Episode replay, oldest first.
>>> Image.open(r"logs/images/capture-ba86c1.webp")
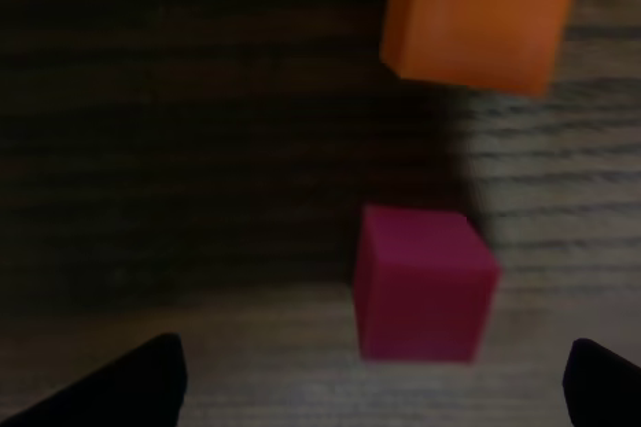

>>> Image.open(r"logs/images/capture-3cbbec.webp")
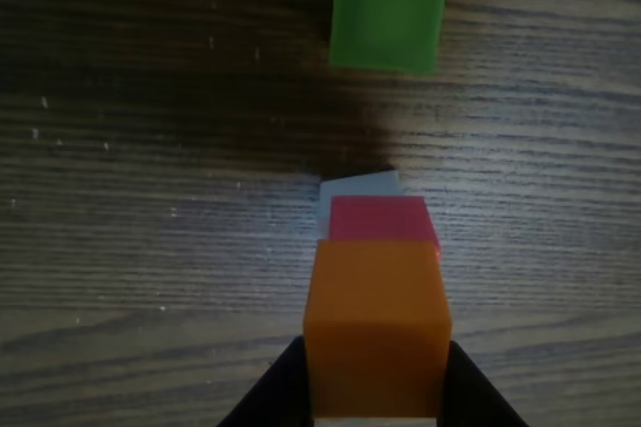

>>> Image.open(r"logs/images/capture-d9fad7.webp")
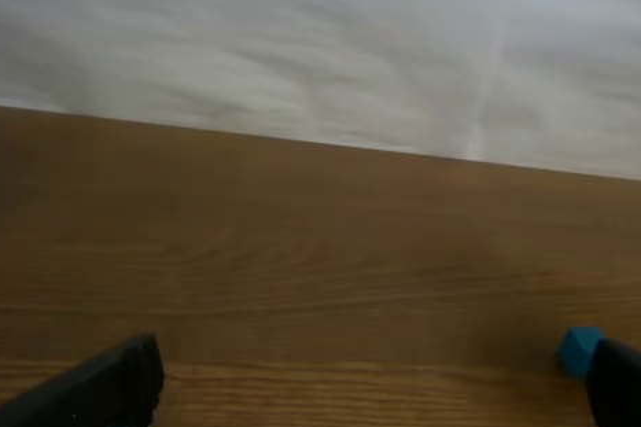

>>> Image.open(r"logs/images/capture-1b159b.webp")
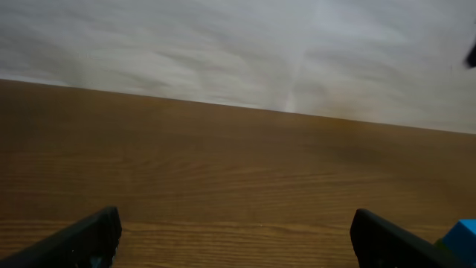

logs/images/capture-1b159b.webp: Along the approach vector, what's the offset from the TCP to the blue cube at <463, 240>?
0.09 m
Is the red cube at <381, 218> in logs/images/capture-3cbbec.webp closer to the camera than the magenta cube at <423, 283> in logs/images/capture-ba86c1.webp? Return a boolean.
False
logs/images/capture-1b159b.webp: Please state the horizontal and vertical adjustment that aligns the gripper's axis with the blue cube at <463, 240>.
Right by 0.20 m, down by 0.11 m
